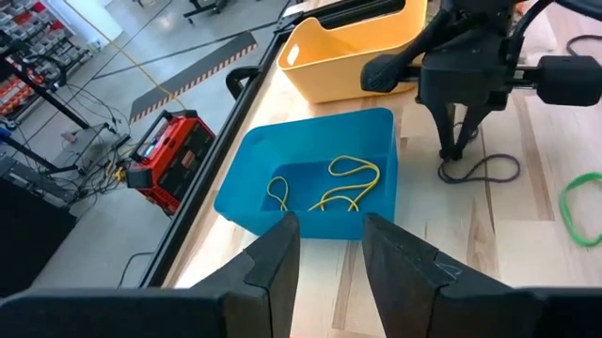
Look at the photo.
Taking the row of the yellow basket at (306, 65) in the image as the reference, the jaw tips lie below it.
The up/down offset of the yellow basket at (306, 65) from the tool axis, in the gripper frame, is 2.0 inches up.
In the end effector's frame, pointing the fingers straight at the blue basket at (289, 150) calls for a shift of 1.2 inches left and 2.1 inches down.
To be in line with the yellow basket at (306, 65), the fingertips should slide 0.3 inches left.
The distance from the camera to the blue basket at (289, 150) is 15.6 inches.
